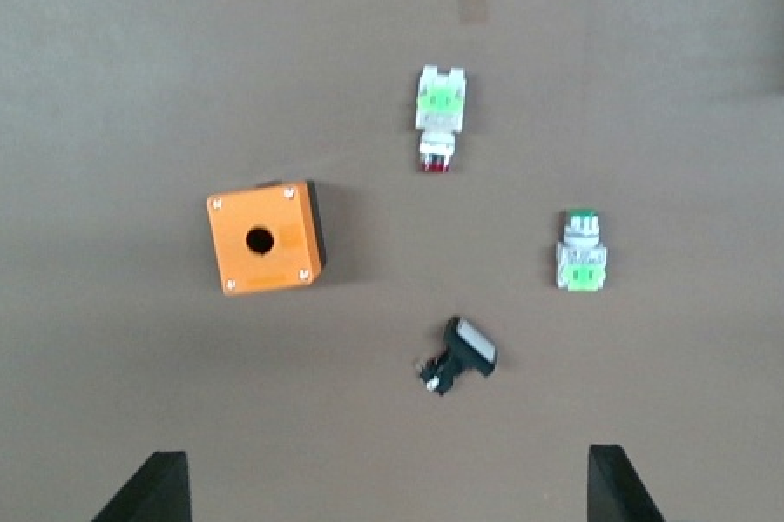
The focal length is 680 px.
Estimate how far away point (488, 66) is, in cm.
55.4
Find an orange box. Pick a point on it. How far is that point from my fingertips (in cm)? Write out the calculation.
Where the fingertips would meet: at (393, 464), depth ≈ 16.4 cm
Orange box: at (265, 228), depth ≈ 51.2 cm
Forward = object depth − fingertip depth = 51.2 − 16.4 = 34.8 cm
Right of the fingertips ≈ -11.9 cm
Down from the fingertips ≈ -4.7 cm
Distance = √(forward² + right² + down²) = √(34.8² + (-11.9)² + (-4.7)²) = 37.1 cm
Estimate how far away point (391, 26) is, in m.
0.551
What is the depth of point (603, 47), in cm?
55.1
